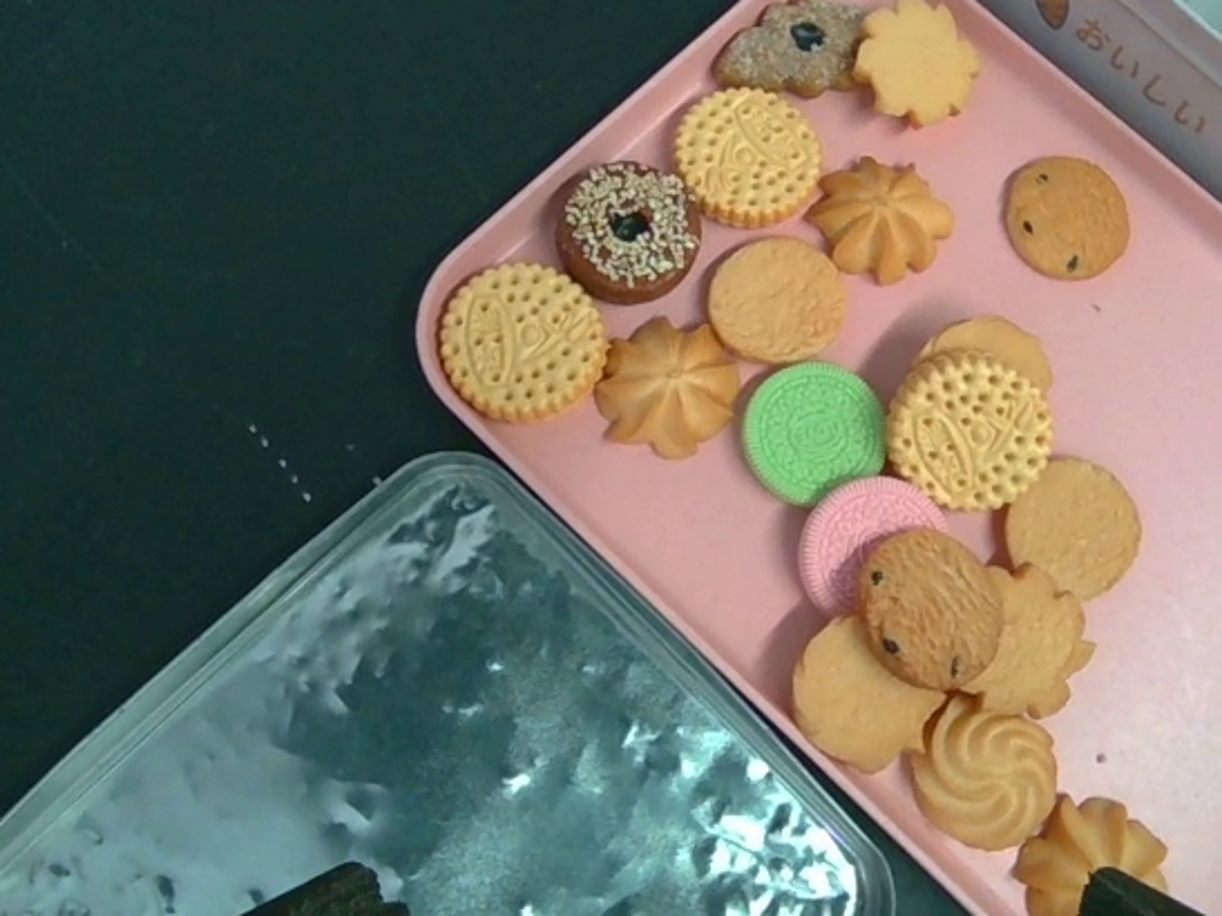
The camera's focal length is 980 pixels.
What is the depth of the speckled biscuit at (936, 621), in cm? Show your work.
Actual size ~ 4.3 cm
Opposite edges: (890, 536), (968, 679)
Size in the image = sqrt((968 - 890)**2 + (679 - 536)**2) = 163 px
Depth = focal length * actual size / size in the image = 980 * 4.3 / 163 = 25.9 cm
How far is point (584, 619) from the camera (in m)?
0.28
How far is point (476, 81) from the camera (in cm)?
32.0
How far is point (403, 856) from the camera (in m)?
0.26
